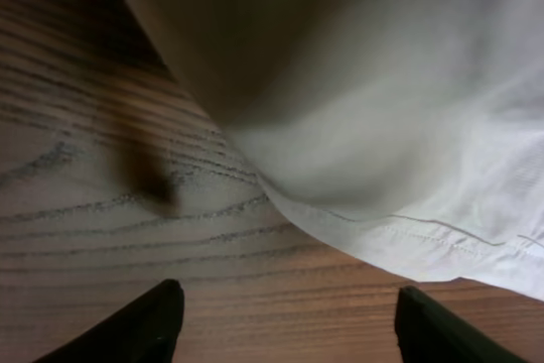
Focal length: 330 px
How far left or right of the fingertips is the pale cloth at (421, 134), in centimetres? right: 4.5 cm
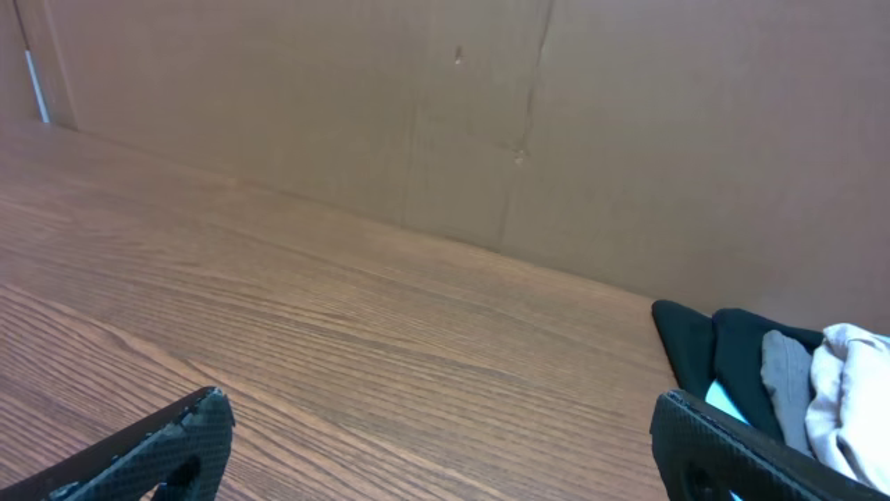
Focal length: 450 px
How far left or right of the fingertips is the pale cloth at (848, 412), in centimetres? right: 30.5 cm
